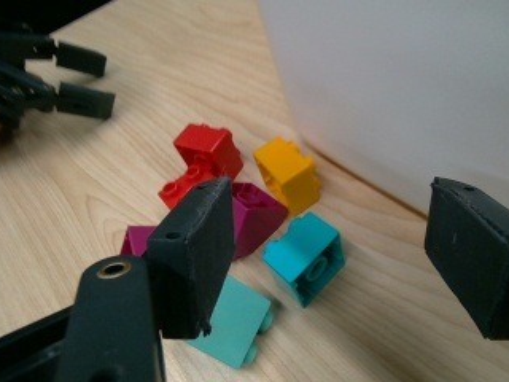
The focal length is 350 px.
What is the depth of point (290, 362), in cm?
15.2
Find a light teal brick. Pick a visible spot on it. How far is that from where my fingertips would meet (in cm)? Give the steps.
Where the fingertips would meet: at (330, 211), depth ≈ 11.2 cm
Light teal brick: at (233, 317), depth ≈ 14.7 cm
Forward = object depth − fingertip depth = 14.7 − 11.2 = 3.5 cm
Right of the fingertips ≈ -3.9 cm
Down from the fingertips ≈ 4.7 cm
Total distance = √(forward² + right² + down²) = √(3.5² + (-3.9)² + 4.7²) = 7.0 cm
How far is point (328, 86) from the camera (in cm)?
15.5
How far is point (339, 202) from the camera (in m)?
0.199
